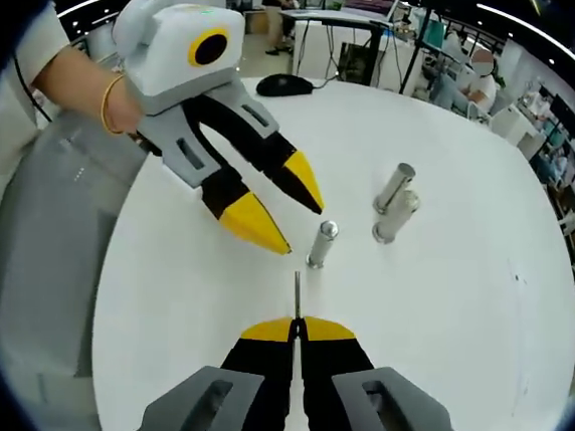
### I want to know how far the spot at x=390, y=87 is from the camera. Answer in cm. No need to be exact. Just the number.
159

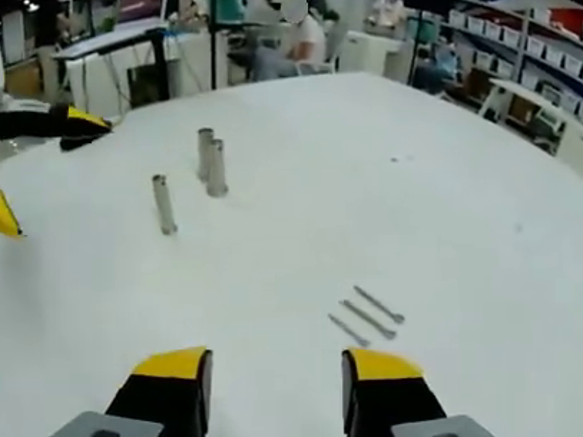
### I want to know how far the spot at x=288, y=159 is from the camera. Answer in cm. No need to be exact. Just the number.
43

